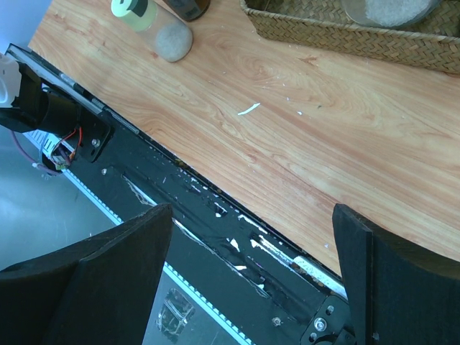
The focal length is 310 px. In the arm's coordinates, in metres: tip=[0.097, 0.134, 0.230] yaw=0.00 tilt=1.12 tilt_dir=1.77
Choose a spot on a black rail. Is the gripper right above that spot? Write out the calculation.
Black rail: pixel (200, 216)
Where the gripper would land: (331, 226)
Offset right in the image: about -0.177 m
Offset up in the image: about 0.015 m
Image right, in the arm's axes = (cos(yaw), sin(yaw)) = (cos(0.00), sin(0.00)) = (1.000, 0.000)
Image up, in the arm's axes = (-sin(yaw), cos(yaw)) = (0.000, 1.000)
Move = offset right * image right + offset up * image up = -0.177 * (1.000, 0.000) + 0.015 * (0.000, 1.000) = (-0.177, 0.015) m
New position = tip + move = (0.097, 0.134) + (-0.177, 0.015) = (-0.080, 0.149) m
Distance to move = sqrt((-0.177)^2 + 0.015^2) = 0.178 m
Lined up (within 0.02 m)? 0.178 >= 0.02, so no
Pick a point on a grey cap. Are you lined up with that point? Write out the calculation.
Grey cap: pixel (173, 42)
Where the gripper would land: (331, 226)
Offset right in the image: about -0.211 m
Offset up in the image: about 0.265 m
Image right, in the arm's axes = (cos(yaw), sin(yaw)) = (cos(0.00), sin(0.00)) = (1.000, 0.000)
Image up, in the arm's axes = (-sin(yaw), cos(yaw)) = (0.000, 1.000)
Move = offset right * image right + offset up * image up = -0.211 * (1.000, 0.000) + 0.265 * (0.000, 1.000) = (-0.211, 0.265) m
New position = tip + move = (0.097, 0.134) + (-0.211, 0.265) = (-0.114, 0.399) m
Distance to move = sqrt((-0.211)^2 + 0.265^2) = 0.339 m
Lined up (within 0.02 m)? 0.339 >= 0.02, so no
